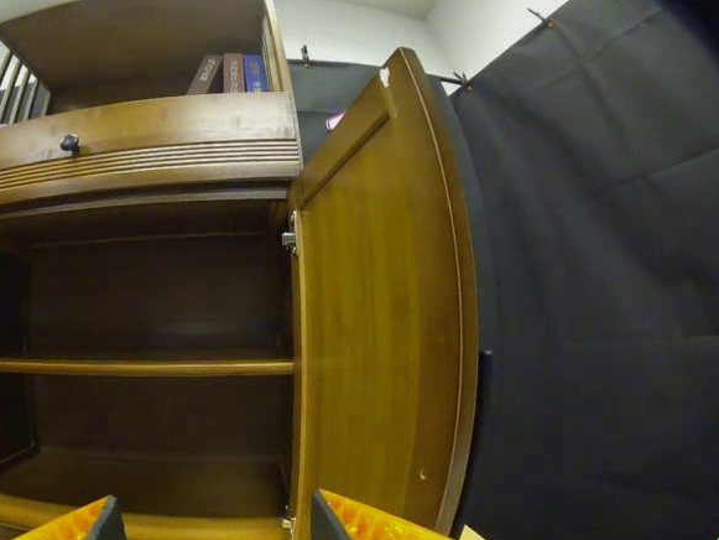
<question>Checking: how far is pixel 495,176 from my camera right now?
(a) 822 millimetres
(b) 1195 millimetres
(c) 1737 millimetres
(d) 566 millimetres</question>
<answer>(b) 1195 millimetres</answer>
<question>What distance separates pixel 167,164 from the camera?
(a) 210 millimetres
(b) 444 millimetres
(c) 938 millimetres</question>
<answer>(b) 444 millimetres</answer>
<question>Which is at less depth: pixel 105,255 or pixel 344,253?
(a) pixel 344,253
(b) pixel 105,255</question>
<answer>(a) pixel 344,253</answer>
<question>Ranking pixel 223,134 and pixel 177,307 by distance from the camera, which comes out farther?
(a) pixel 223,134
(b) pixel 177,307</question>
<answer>(b) pixel 177,307</answer>
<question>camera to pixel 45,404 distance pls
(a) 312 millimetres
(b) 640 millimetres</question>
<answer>(b) 640 millimetres</answer>
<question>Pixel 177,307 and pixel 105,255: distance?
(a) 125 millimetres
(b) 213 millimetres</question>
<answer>(b) 213 millimetres</answer>
